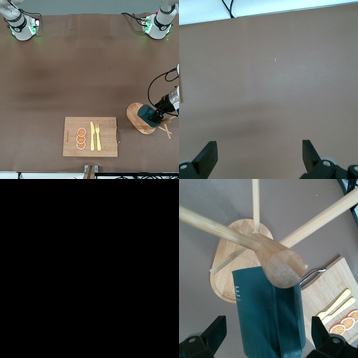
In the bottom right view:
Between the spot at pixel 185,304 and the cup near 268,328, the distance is 32.8 cm.
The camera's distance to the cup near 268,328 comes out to 12.7 cm.
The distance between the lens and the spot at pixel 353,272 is 44.5 cm.
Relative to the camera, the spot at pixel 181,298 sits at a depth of 37.0 cm.
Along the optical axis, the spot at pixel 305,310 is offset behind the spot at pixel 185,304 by 5.7 cm.
